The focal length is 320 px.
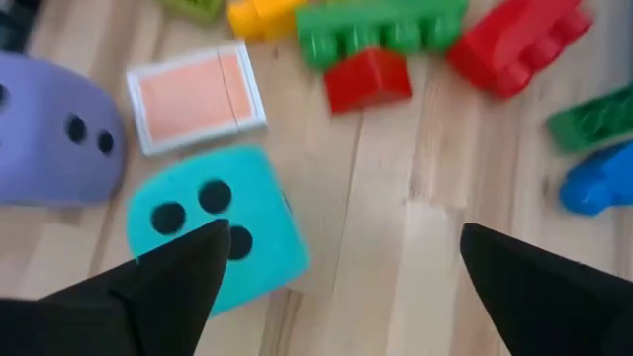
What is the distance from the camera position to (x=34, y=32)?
258mm

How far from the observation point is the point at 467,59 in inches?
9.43

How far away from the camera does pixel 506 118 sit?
25.3 centimetres

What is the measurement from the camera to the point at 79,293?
59 mm

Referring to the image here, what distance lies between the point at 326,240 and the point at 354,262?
0.03m

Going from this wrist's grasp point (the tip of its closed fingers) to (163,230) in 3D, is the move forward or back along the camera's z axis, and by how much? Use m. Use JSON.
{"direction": "forward", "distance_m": 0.049}

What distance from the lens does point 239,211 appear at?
0.16 metres

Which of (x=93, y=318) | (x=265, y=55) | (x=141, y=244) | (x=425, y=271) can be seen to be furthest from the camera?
(x=265, y=55)

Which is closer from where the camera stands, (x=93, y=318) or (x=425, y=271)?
(x=93, y=318)

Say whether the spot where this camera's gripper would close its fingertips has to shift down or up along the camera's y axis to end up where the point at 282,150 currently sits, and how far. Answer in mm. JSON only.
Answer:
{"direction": "up", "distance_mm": 40}

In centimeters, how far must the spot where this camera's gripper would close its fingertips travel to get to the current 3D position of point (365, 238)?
13.3

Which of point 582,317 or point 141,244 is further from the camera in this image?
point 141,244

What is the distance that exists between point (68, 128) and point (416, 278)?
0.24m

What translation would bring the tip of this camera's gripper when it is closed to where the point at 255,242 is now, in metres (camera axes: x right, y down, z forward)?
(-0.041, 0.012, 0.048)

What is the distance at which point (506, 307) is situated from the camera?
0.280ft

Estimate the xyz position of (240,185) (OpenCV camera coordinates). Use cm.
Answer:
(-3.9, 0.3, 16.3)

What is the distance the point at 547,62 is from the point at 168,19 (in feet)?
0.97

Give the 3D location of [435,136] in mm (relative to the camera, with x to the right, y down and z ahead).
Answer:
(92, -33, 250)

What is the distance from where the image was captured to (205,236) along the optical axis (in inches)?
3.55

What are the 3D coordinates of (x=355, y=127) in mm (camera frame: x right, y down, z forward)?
(30, -41, 250)

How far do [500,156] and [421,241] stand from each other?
0.09 metres

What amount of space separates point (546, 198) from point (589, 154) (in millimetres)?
51

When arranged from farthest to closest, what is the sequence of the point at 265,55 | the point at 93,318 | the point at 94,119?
the point at 265,55 → the point at 94,119 → the point at 93,318

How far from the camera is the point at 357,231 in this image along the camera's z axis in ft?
0.78

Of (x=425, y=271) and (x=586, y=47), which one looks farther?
(x=586, y=47)

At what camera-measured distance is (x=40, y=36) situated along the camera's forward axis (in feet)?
0.85

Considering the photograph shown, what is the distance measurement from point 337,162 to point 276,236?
0.336ft
